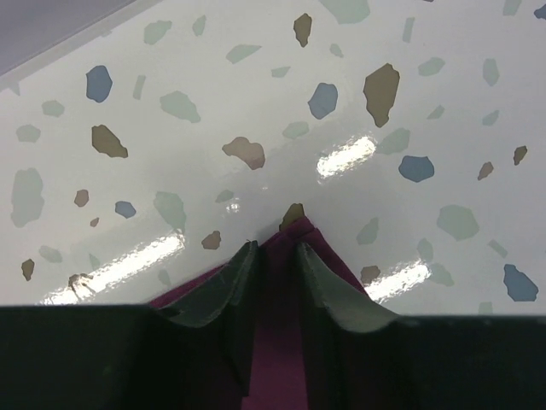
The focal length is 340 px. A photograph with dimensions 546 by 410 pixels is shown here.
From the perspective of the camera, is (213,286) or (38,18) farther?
(38,18)

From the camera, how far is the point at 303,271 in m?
0.11

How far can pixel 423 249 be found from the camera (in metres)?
0.15

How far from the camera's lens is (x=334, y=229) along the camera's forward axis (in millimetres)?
154

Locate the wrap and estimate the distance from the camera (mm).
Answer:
(281, 342), 155 mm

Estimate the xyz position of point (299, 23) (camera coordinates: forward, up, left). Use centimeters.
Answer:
(14.6, 8.2, -0.9)

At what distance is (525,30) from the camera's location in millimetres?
145

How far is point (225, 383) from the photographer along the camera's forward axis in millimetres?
70

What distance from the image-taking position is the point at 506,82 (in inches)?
5.80

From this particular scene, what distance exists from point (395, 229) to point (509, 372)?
0.13 meters

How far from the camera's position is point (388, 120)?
5.88 inches

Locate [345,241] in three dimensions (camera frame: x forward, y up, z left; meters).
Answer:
(0.155, -0.014, -0.030)

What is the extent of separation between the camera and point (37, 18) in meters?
0.14

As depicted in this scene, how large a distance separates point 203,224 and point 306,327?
0.235ft

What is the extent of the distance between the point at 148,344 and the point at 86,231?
139 millimetres

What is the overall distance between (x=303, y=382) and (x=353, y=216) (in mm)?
82

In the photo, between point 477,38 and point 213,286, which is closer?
point 213,286
